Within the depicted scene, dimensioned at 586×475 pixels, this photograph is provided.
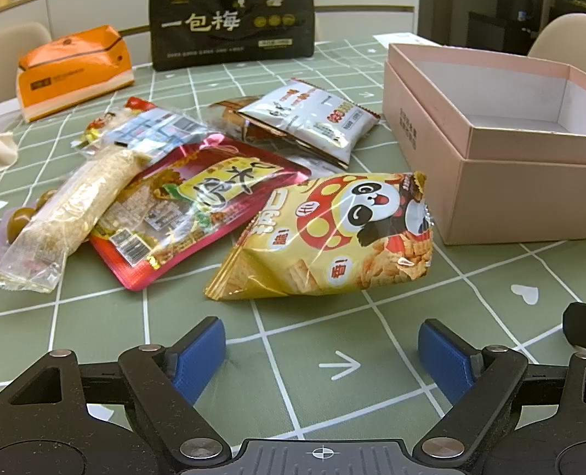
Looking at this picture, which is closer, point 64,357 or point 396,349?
point 64,357

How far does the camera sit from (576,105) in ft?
1.010

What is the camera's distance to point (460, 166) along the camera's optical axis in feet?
0.583

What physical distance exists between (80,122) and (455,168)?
37.0 cm

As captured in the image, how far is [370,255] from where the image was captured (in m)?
0.157

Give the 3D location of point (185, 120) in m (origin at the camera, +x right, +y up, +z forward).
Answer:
(-0.083, 0.089, 0.298)

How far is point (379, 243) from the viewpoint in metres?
0.158

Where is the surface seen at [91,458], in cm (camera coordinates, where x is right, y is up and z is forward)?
(-3.4, -3.6, 5.4)

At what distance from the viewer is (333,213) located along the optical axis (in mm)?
175

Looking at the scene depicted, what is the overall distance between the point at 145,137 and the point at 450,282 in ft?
0.742

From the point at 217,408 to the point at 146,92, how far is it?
0.401m

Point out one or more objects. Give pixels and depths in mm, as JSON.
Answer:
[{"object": "red packet", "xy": [193, 209], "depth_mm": 214}, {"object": "panda bag", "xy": [336, 236], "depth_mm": 167}, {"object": "rice bar", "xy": [67, 213], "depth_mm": 194}, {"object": "green checked tablecloth", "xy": [112, 323], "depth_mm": 171}]

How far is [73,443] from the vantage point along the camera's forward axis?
57mm

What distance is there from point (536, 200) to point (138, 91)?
0.435 m

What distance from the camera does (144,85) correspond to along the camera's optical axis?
1.561ft

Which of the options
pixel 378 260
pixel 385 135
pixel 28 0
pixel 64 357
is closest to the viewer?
pixel 64 357

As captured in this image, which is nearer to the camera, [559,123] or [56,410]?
[56,410]

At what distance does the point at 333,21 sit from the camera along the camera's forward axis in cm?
122.9
